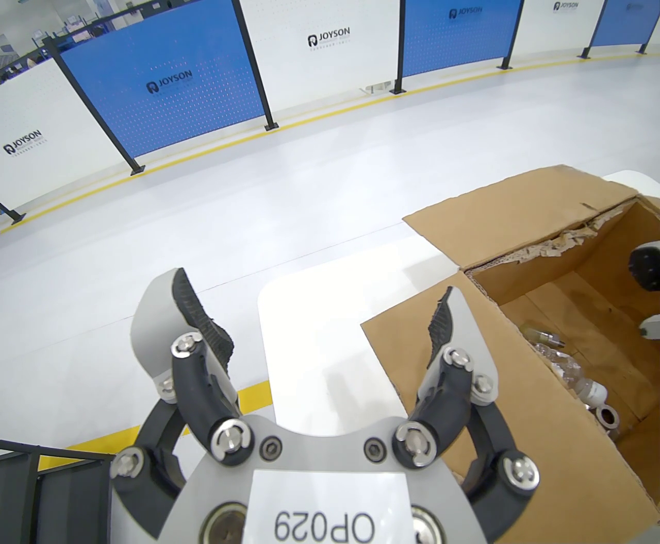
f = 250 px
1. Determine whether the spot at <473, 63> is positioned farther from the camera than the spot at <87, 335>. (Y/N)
Y.
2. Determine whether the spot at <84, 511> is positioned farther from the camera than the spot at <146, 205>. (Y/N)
N.
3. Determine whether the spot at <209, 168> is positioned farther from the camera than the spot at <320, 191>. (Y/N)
Y.
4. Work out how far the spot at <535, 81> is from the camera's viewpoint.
2.38 m.
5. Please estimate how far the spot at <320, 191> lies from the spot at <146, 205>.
About 1.44 m.
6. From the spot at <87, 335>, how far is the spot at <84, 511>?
Looks like 0.83 m.
